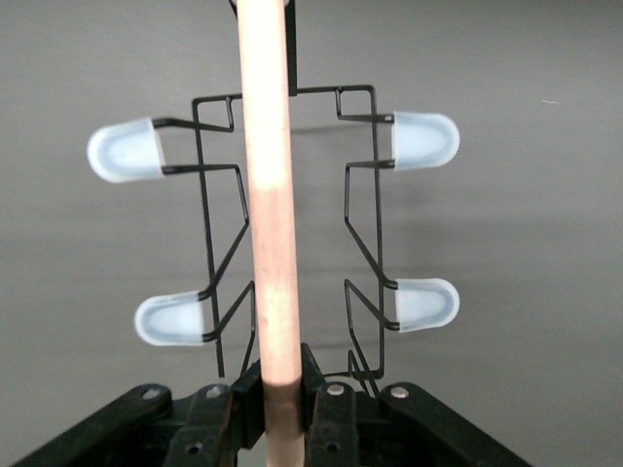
depth of the point at (117, 114): 381 mm.
depth of the point at (152, 133): 131 mm.
depth of the point at (201, 58): 370 mm.
depth of the point at (401, 94): 381 mm.
depth of the point at (165, 355): 444 mm.
depth of the point at (48, 384): 450 mm.
